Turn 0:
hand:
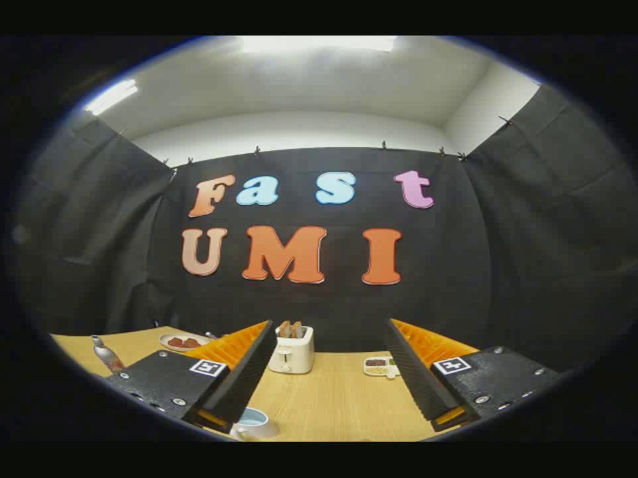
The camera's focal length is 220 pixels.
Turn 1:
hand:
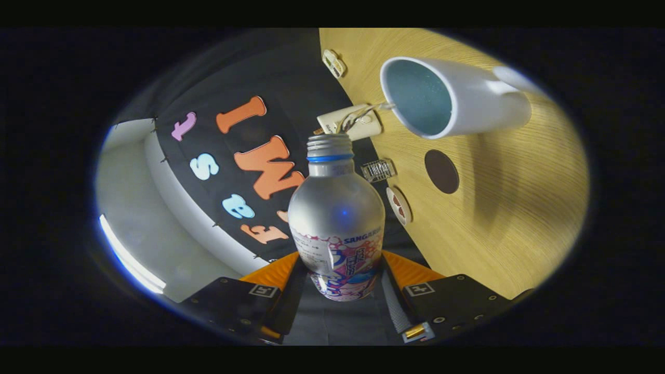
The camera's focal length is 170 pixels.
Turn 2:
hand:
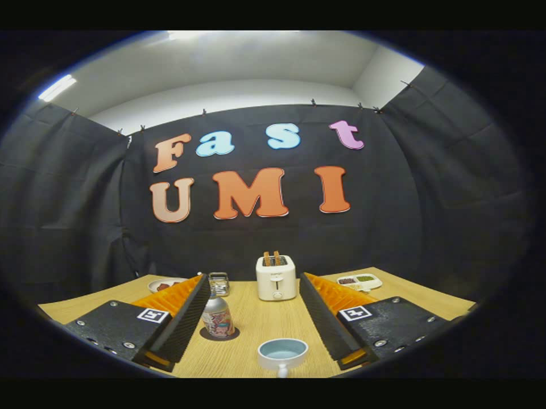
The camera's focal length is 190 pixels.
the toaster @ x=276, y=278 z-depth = 54.2cm
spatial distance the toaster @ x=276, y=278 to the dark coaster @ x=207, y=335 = 29.2cm
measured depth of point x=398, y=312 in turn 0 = 82.5cm
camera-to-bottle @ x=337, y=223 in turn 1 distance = 8.7cm
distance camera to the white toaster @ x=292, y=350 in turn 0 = 53.4cm
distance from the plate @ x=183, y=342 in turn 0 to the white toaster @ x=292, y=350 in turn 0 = 58.7cm
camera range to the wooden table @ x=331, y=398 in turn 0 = 41.1cm
